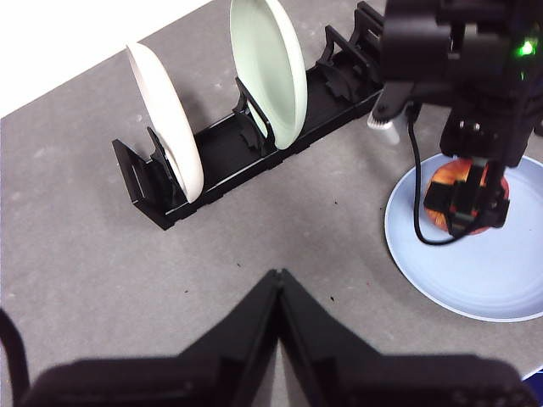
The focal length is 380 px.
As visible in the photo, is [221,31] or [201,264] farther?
[221,31]

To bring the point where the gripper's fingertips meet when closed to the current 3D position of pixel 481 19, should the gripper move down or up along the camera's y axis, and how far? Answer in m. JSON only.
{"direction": "up", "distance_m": 0.137}

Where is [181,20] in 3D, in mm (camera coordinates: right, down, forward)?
(-190, -360, 760)

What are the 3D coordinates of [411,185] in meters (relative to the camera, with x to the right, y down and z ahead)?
(0.158, -0.022, 0.456)

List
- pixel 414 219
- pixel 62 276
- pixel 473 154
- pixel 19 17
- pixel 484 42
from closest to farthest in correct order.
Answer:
pixel 484 42 → pixel 473 154 → pixel 414 219 → pixel 62 276 → pixel 19 17

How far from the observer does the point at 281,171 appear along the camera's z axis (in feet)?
1.745

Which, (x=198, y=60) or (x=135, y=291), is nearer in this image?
(x=135, y=291)

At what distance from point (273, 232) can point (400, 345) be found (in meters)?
0.195

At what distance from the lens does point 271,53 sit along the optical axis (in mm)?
495

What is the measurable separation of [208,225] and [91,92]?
0.400 meters

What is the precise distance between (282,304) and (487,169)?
275 millimetres

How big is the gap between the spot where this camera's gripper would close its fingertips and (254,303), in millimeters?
23

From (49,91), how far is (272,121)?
19.76 inches

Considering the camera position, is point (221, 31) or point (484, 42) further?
point (221, 31)

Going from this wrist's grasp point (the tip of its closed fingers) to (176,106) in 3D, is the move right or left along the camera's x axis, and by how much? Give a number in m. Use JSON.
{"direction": "left", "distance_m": 0.104}

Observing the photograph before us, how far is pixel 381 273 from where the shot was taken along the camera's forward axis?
1.417 ft

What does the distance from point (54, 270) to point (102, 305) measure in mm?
106

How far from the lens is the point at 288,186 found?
51.7 cm

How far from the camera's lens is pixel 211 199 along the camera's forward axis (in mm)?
531

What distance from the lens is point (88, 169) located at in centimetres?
62.7

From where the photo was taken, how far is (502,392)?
5.1 cm

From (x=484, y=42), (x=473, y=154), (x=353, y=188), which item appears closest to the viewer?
(x=484, y=42)

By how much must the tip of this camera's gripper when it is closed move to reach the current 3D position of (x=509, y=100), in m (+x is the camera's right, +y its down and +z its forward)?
(0.153, -0.099, 0.135)

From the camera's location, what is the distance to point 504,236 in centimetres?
41.2

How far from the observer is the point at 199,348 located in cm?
8.1

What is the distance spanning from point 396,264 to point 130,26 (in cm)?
65.7

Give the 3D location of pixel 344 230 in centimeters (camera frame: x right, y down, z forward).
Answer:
(8.1, 3.2, 46.8)
